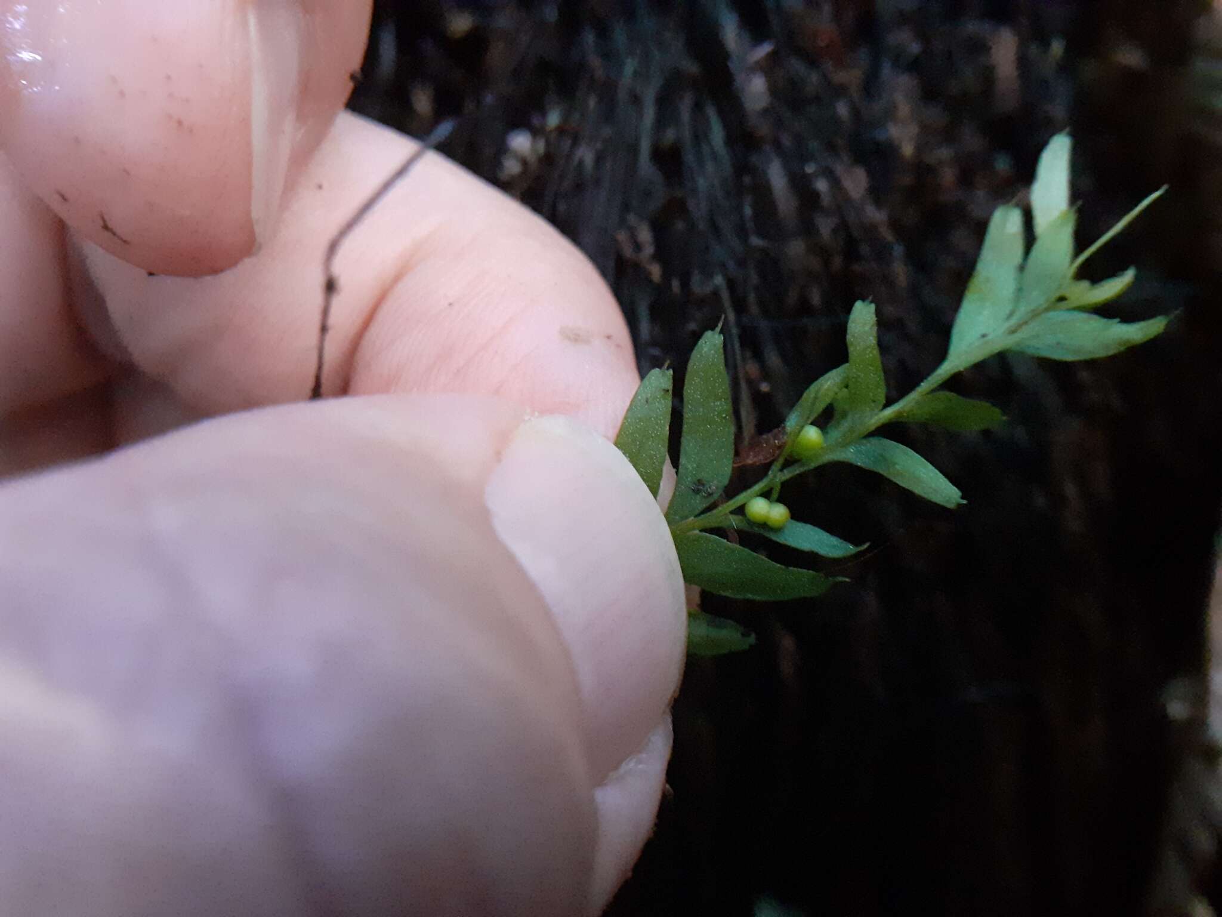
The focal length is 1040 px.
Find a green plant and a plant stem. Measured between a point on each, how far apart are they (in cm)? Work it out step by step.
Green plant: at (860, 409), depth ≈ 4.7 cm
Plant stem: at (852, 436), depth ≈ 4.8 cm
Difference across the image ≈ 0.1 cm
Depth difference = 4.8 - 4.7 = 0.1 cm
Total distance = √(difference across the image² + depth difference²) = √(0.1² + 0.1²) = 0.1 cm
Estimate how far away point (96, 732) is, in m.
0.029
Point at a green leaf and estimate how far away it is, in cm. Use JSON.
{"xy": [703, 431], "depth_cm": 4.6}
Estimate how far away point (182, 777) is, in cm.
2.9
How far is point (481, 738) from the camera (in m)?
0.032
